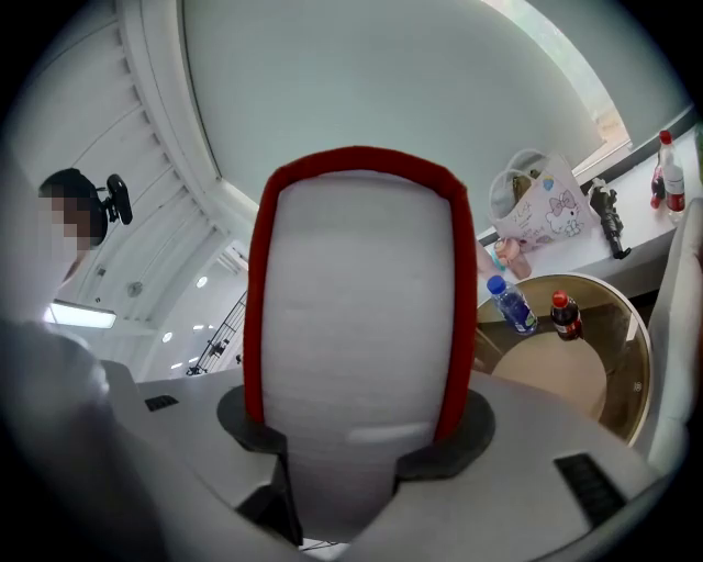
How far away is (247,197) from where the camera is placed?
1.331 meters

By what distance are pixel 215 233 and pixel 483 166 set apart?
120.53 inches

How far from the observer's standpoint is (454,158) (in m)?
0.455

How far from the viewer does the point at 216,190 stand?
4.505 ft

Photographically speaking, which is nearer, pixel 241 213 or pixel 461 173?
pixel 461 173

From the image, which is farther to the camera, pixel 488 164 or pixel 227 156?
pixel 227 156

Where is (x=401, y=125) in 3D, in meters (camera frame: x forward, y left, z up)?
(0.448, -0.173, 0.520)

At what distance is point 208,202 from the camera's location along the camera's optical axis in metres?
1.444

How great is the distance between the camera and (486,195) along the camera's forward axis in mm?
491

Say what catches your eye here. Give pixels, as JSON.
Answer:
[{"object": "blue-capped water bottle", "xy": [511, 304]}, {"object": "cola bottle", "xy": [566, 314]}]

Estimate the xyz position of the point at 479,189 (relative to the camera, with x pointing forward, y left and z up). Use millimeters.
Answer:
(489, -478, 320)

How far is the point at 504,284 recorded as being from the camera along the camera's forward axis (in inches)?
11.53

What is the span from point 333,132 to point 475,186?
60.5cm

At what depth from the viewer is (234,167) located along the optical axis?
1036mm

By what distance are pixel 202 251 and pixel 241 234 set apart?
1.042m

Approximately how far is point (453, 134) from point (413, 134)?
13.5cm

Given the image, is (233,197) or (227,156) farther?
(233,197)

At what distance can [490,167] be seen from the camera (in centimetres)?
40.6
